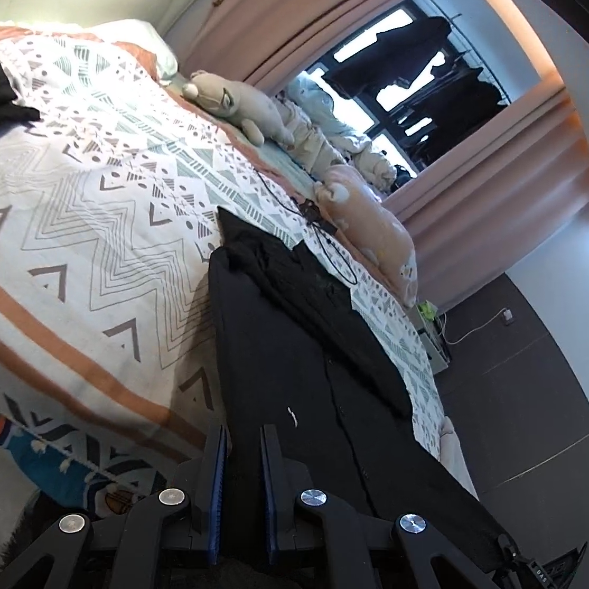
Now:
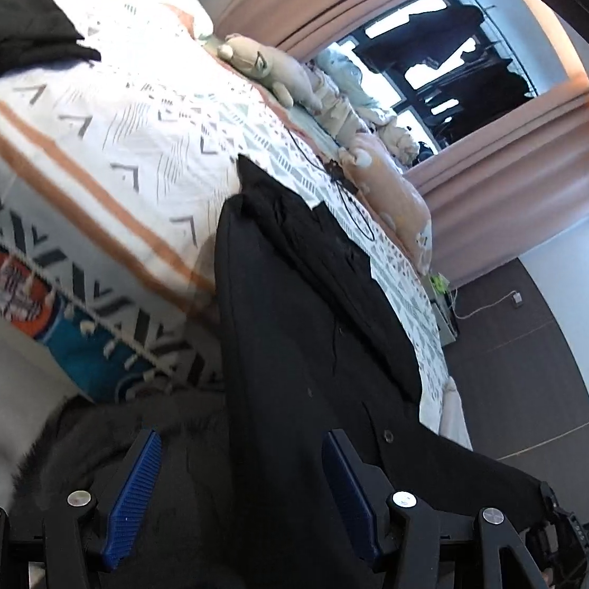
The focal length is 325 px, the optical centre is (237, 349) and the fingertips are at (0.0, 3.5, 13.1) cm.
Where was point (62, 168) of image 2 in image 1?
out of view
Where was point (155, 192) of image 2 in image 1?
[87, 296]
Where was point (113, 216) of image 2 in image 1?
[34, 342]
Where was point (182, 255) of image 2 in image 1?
[121, 378]
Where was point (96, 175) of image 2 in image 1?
[13, 289]
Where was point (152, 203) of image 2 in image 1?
[83, 313]
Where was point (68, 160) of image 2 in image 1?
out of view
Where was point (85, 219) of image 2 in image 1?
[3, 350]
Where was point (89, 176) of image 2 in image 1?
[4, 292]
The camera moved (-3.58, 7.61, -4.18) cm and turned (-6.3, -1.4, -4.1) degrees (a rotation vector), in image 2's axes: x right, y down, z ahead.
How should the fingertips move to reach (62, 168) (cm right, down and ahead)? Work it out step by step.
Same point in image 1: out of view, so can't triangulate
Depth ≈ 21.6 cm
Right of the camera ≈ -15.0 cm
Down from the camera ≈ -15.5 cm
Offset = (right, down, depth) - fingertips = (-15.0, -15.5, 21.6) - (0.0, 3.5, 13.1) = (-15.0, -19.0, 8.5) cm
Between the fingers? no
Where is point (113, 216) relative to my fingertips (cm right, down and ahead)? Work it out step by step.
Same point in image 1: (34, 342)
Lens distortion: too large to triangulate
Depth ≈ 24.7 cm
Right of the camera ≈ -10.6 cm
Down from the camera ≈ -11.4 cm
Offset = (right, down, depth) - fingertips = (-10.6, -11.4, 24.7) - (0.0, 3.5, 13.1) = (-10.6, -14.9, 11.6) cm
Between the fingers? no
